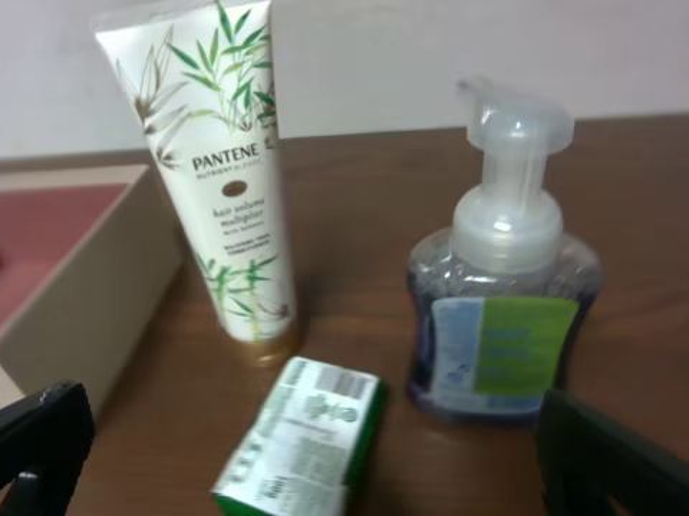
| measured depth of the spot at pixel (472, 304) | 198 mm. |
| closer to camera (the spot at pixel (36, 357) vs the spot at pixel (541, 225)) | The spot at pixel (541, 225). |
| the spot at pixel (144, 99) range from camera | 197 mm. |
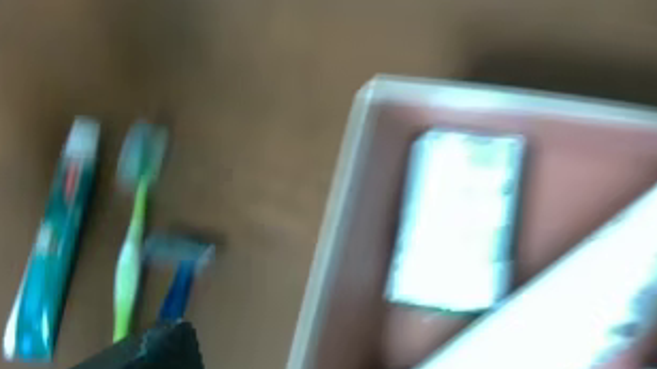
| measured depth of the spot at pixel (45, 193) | 500 mm. |
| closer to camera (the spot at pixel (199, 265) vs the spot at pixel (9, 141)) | The spot at pixel (199, 265). |
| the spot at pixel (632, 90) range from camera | 342 mm. |
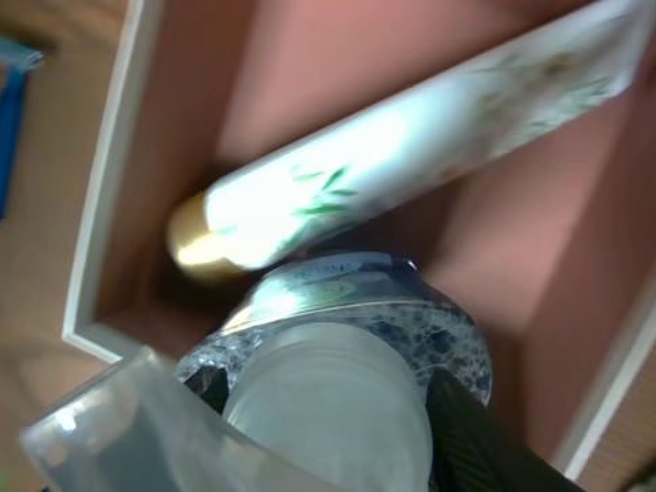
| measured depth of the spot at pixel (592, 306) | 172 mm. |
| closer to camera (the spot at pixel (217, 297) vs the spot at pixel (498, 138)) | The spot at pixel (498, 138). |
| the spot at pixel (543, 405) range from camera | 181 mm. |
